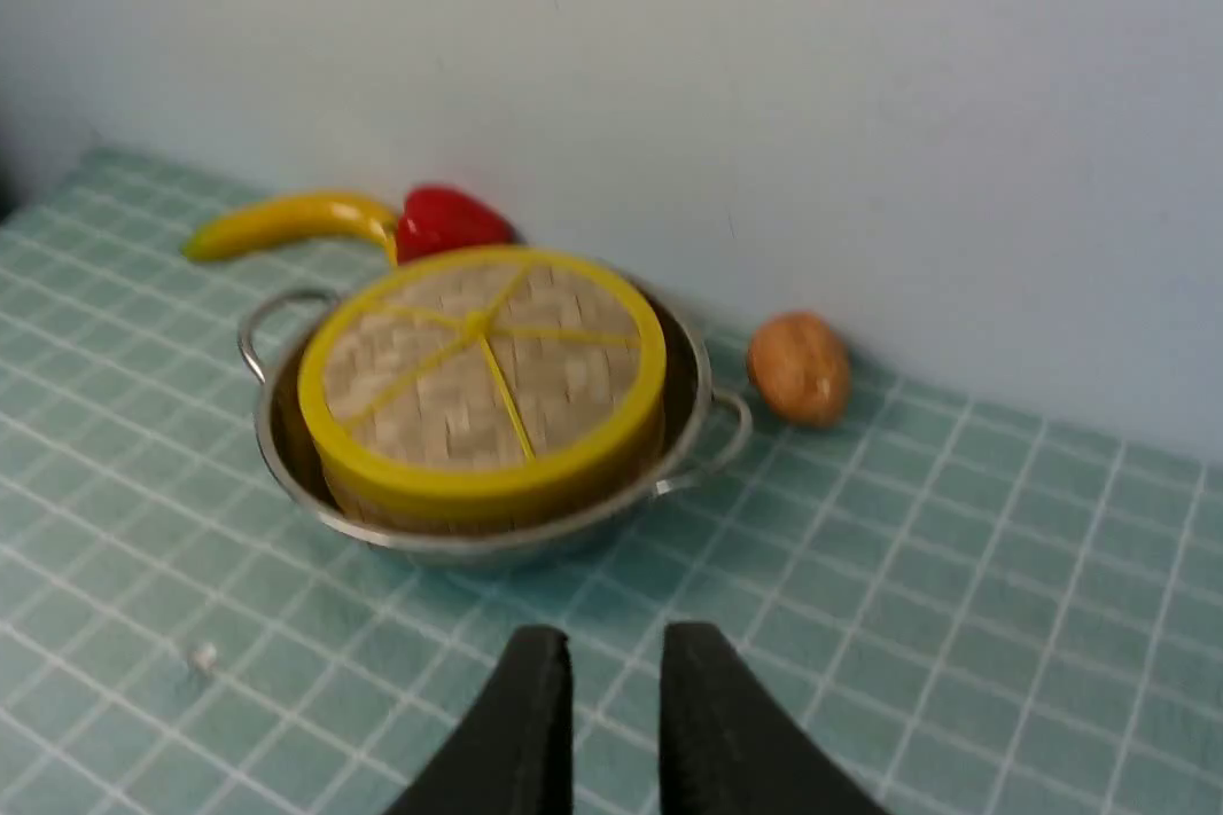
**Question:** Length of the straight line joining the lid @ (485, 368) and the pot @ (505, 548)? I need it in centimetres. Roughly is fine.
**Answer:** 11 centimetres.

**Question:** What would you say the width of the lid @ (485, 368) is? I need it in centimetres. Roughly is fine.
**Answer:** 22 centimetres.

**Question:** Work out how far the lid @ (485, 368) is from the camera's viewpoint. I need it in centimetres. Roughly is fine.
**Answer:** 61 centimetres.

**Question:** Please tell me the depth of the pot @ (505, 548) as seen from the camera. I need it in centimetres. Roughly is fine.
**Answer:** 56 centimetres.

